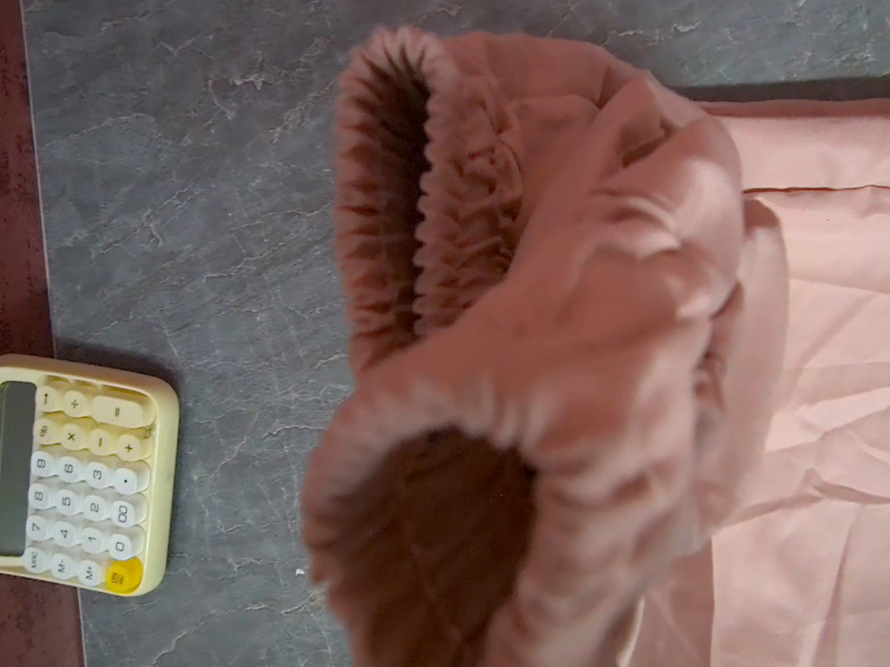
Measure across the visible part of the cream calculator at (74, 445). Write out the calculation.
Actual span ≈ 12.5 cm
Opposite edges: (61, 582), (83, 365)
Apparent span = √((83 − 61)² + (582 − 365)²) = 218 px
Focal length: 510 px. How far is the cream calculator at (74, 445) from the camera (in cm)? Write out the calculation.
Depth = focal length × actual span ÷ apparent span = 510 × 12.5 ÷ 218 = 29.2 cm
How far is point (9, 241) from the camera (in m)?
0.357
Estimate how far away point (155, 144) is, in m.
0.323
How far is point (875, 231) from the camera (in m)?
0.268
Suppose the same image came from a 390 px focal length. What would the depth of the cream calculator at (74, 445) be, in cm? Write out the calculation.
Depth = focal length × actual span ÷ apparent span = 390 × 12.5 ÷ 218 = 22.4 cm
